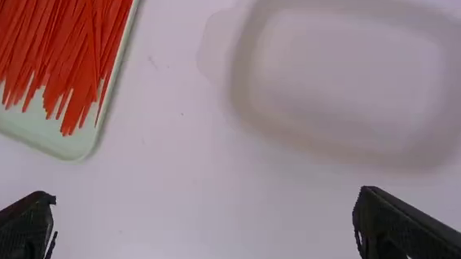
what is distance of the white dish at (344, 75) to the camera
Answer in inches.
The photo places the white dish at (344, 75) at a depth of 11.0in.

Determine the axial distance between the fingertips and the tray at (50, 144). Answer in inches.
Projected onto the approach axis, the distance from the fingertips to the tray at (50, 144) comes to 8.6in.

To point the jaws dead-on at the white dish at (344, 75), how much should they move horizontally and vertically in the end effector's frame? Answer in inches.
To line the gripper up with the white dish at (344, 75) in its own frame, it should move 4.8in right and 1.4in down.

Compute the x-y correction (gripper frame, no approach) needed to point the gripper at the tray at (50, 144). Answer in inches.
The alignment correction needed for the tray at (50, 144) in the end effector's frame is 6.7in left and 5.2in down.

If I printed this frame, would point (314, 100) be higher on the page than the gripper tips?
Yes.

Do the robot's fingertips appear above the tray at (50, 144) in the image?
No.

